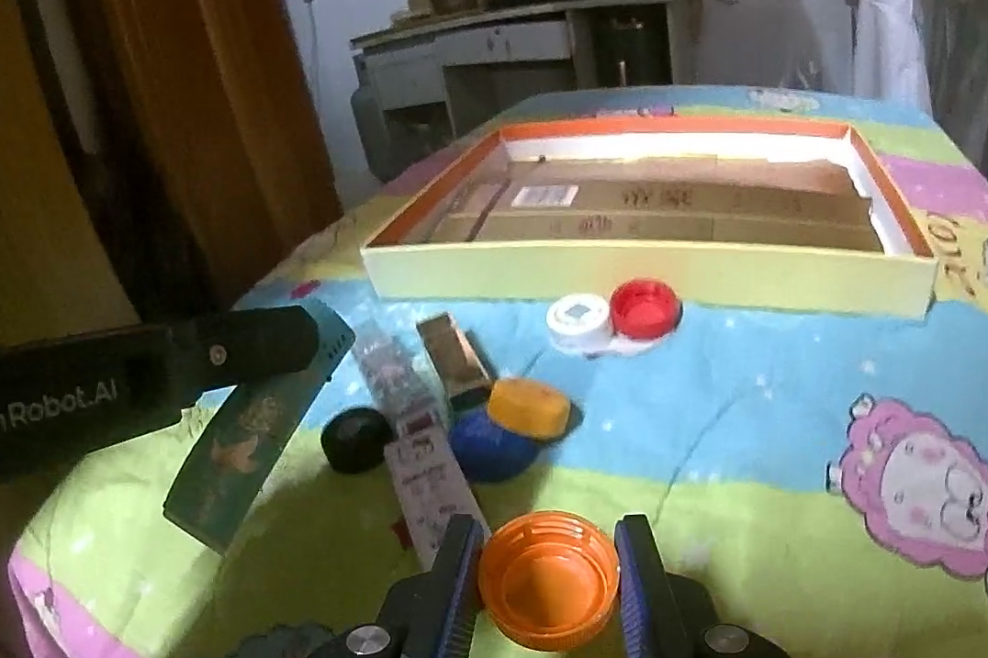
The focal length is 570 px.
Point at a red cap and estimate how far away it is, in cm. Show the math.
Position in the image: (642, 308)
Edge pixels: (611, 309), (680, 309)
Span in pixels = 680 − 611 = 69 px
Physical span ≈ 3.3 cm
Depth = focal length × physical span ÷ span in pixels = 570 × 3.3 ÷ 69 = 27.3 cm
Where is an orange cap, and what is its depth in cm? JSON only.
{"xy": [550, 569], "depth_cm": 11.5}
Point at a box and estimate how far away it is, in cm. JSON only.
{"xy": [784, 213], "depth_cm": 31.8}
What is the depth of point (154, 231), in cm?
30.8
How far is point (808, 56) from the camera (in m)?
1.70
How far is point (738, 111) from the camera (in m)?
0.53
